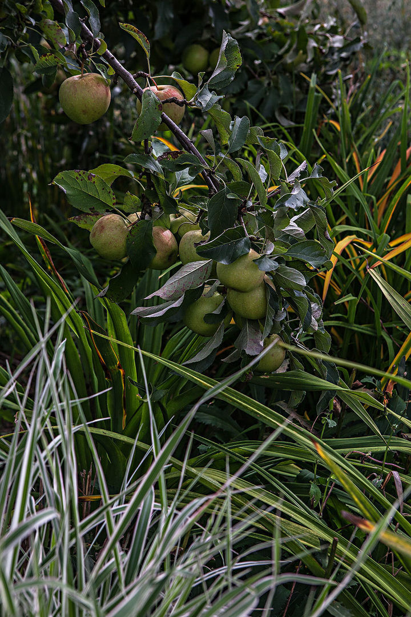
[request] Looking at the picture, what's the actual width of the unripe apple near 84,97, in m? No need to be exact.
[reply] 0.07 meters
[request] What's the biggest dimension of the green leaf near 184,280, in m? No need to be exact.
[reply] 0.10 meters
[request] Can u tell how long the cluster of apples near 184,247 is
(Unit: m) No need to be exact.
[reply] 0.30 meters
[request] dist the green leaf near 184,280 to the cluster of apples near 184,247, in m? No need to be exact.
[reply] 0.07 meters
